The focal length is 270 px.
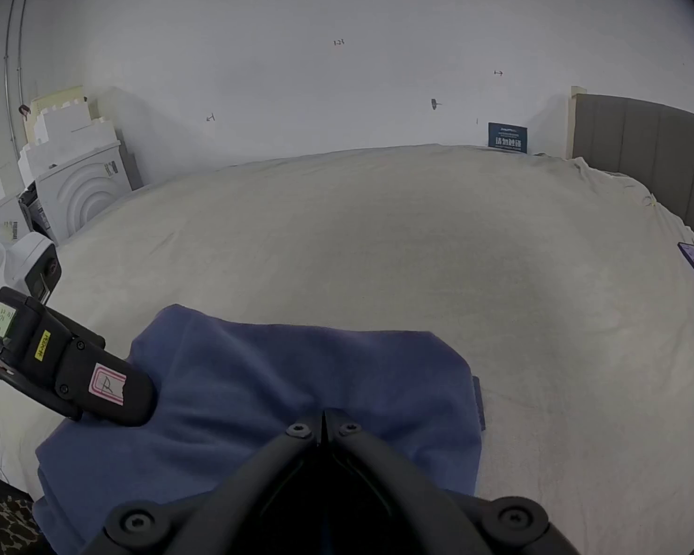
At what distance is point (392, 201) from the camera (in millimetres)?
377

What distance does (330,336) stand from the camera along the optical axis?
146 mm

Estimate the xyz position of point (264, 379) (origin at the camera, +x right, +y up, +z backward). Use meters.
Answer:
(-0.045, -0.055, -0.134)

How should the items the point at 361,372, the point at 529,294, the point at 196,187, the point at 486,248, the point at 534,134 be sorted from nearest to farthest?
1. the point at 361,372
2. the point at 529,294
3. the point at 486,248
4. the point at 196,187
5. the point at 534,134

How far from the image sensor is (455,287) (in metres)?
0.211

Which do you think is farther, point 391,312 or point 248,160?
point 248,160

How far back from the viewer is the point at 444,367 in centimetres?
12.7

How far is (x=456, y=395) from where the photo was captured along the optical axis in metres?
0.115

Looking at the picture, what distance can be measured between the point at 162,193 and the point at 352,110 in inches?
30.73

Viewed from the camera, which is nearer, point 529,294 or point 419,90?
point 529,294

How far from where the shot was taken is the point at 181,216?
455mm

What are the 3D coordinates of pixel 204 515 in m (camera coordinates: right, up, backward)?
(-0.031, -0.053, -0.037)

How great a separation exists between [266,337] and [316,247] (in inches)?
5.85

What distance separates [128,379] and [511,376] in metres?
0.233

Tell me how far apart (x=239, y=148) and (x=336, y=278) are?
1.148m

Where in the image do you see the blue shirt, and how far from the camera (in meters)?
(292, 376), 0.137 meters

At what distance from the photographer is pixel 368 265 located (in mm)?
248

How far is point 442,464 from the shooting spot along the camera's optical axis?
93 millimetres

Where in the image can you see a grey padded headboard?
[682,170]
